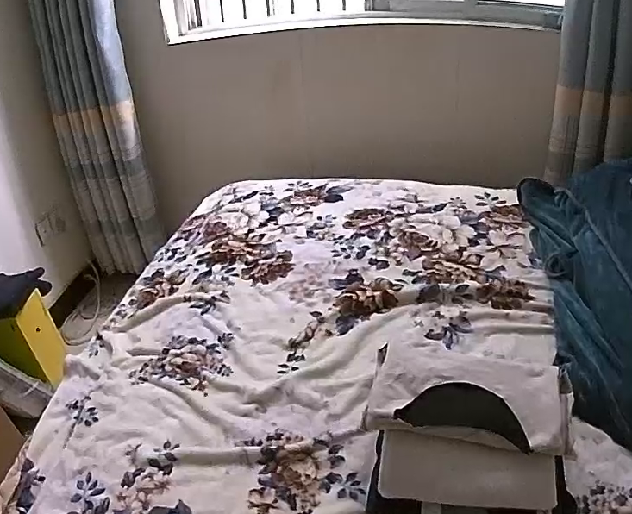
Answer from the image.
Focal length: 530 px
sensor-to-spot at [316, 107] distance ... 1.75 m.
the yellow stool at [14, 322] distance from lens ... 1.33 m.
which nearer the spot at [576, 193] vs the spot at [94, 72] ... The spot at [576, 193].
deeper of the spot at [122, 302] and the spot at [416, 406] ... The spot at [122, 302].
